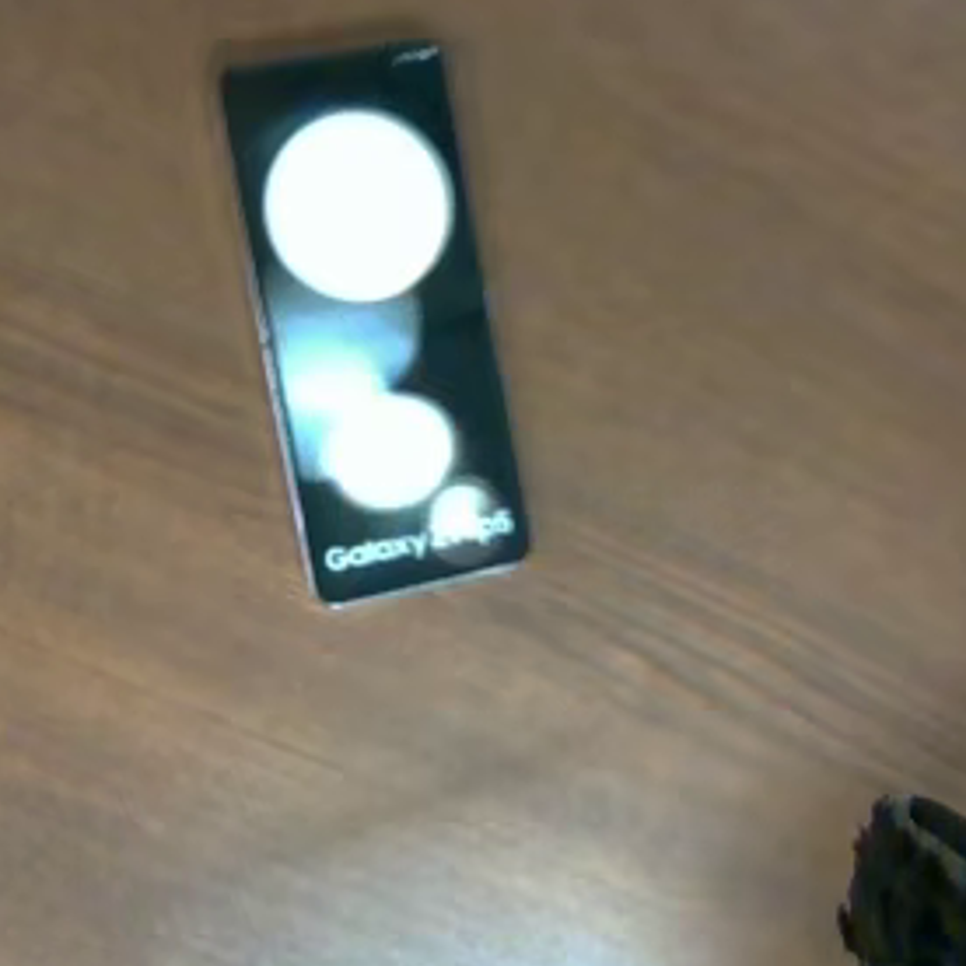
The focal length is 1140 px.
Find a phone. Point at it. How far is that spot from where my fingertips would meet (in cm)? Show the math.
Where the fingertips would meet: at (334, 849), depth ≈ 9.5 cm
Phone: at (379, 344), depth ≈ 34.5 cm
Forward = object depth − fingertip depth = 34.5 − 9.5 = 25.0 cm
Right of the fingertips ≈ 1.1 cm
Down from the fingertips ≈ -6.5 cm
Total distance = √(forward² + right² + down²) = √(25.0² + 1.1² + (-6.5)²) = 25.9 cm
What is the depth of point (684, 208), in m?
0.366
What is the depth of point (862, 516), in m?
0.383
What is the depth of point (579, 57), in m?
0.357
